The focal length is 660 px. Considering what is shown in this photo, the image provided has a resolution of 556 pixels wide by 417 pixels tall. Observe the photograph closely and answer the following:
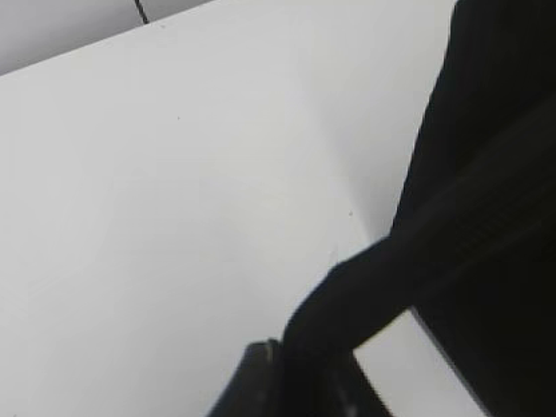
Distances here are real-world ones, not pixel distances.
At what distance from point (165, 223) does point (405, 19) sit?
0.606 ft

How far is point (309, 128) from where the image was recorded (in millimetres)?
357

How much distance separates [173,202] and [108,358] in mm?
86

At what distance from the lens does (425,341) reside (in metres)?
0.285

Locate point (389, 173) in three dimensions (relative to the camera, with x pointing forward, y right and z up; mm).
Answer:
(334, 57, 18)

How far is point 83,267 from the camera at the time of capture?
13.16 inches

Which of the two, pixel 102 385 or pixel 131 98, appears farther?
pixel 131 98

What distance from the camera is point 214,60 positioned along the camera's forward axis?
1.297ft

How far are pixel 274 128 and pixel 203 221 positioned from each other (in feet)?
0.218

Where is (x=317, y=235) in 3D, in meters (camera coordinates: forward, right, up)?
(0.321, 0.019, -0.013)

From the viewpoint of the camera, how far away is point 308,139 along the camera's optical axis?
353mm

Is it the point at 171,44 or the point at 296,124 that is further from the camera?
the point at 171,44

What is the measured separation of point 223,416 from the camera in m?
0.091

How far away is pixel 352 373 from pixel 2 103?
362mm

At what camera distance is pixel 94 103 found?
392mm

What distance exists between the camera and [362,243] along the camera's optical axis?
0.315 metres
